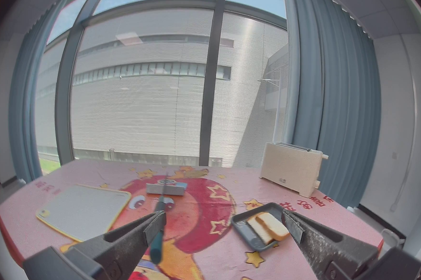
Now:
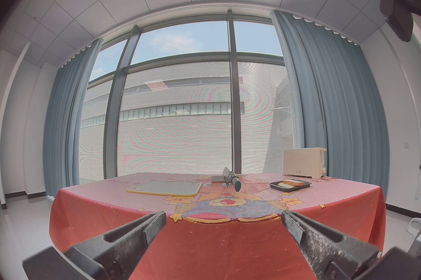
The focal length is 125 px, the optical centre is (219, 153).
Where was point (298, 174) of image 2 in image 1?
[281, 184]
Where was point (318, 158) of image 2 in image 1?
[313, 168]
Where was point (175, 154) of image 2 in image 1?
[130, 127]
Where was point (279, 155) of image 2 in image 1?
[259, 139]
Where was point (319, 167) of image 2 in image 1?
[312, 179]
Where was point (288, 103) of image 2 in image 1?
[282, 76]
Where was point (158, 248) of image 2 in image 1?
out of view
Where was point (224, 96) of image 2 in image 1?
[199, 53]
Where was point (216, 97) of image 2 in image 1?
[188, 54]
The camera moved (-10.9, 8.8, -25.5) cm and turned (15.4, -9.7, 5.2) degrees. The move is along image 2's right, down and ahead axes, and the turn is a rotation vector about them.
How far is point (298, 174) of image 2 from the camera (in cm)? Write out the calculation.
In image 1: (281, 184)
Lens distortion: too large to triangulate
Depth by eye ≈ 61.6 cm
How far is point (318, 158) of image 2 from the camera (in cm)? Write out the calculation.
In image 1: (313, 168)
Lens distortion: too large to triangulate
Depth by eye ≈ 53.2 cm
